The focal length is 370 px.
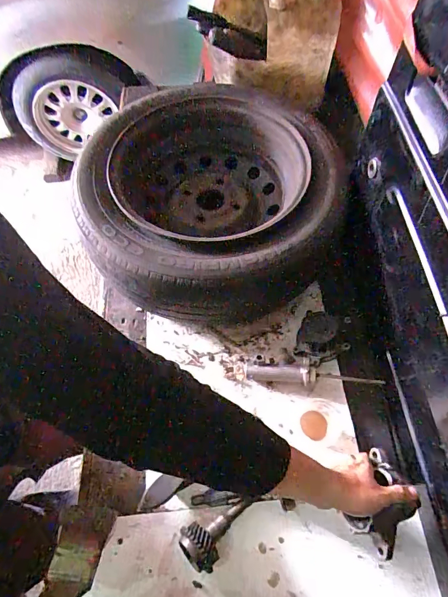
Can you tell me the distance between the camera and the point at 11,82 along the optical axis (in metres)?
1.60

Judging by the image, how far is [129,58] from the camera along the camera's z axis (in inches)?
58.51

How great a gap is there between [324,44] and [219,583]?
1.04 m

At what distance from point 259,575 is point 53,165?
6.502ft

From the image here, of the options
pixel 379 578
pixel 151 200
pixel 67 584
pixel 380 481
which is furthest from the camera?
pixel 151 200

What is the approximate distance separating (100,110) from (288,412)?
158.8 cm

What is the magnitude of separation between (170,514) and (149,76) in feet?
5.07

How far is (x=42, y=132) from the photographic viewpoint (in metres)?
1.81

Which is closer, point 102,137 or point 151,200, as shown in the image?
point 151,200

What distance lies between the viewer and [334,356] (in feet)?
2.24

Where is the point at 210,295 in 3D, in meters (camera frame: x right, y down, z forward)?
(-0.023, -0.006, 0.632)

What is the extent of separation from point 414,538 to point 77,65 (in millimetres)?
1861

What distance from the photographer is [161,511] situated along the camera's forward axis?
0.59 metres

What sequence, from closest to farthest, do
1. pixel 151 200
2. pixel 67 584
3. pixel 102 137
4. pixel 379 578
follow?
pixel 67 584 → pixel 379 578 → pixel 151 200 → pixel 102 137

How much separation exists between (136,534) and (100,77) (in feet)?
5.46

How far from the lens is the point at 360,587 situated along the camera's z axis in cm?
54.6

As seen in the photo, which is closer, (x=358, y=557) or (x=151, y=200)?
(x=358, y=557)

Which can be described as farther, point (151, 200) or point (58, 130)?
point (58, 130)

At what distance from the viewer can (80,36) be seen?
4.678 feet

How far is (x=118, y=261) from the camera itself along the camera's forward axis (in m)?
0.62

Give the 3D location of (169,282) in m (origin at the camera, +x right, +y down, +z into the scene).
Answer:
(-0.090, -0.027, 0.619)

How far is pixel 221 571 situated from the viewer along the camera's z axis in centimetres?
55.9

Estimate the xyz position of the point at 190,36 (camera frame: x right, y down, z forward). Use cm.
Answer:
(-9.1, -69.9, 98.3)
